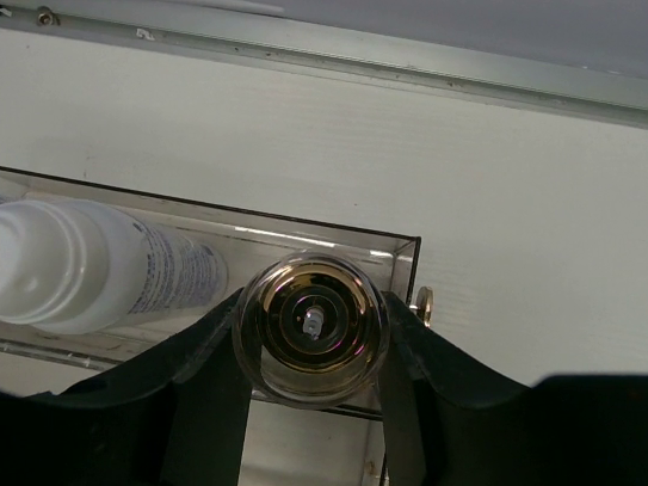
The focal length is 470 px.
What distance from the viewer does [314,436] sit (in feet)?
0.834

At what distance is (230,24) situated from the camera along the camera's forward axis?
0.298 metres

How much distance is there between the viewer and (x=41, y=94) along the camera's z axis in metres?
0.284

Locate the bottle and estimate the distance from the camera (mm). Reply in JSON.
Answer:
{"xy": [78, 269], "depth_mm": 124}

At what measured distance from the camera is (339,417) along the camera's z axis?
0.255 m

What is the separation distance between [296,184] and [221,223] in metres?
0.049

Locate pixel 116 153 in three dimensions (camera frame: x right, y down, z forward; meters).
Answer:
(-0.123, -0.053, 0.278)

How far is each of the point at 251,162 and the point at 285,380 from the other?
179 millimetres

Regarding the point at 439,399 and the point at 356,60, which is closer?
the point at 439,399

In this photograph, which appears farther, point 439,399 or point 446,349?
point 446,349

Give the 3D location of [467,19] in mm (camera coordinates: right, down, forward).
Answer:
(83, -130, 268)

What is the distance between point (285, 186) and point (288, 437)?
140 mm

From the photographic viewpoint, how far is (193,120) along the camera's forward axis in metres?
0.279

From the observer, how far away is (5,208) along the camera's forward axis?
0.393ft

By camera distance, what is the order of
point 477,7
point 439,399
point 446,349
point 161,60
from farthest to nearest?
1. point 161,60
2. point 477,7
3. point 446,349
4. point 439,399

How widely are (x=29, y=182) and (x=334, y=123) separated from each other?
0.543ft

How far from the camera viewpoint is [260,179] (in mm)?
273

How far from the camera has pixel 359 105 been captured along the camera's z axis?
0.276m

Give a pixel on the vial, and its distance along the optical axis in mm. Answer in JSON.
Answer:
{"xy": [310, 325], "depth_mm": 117}
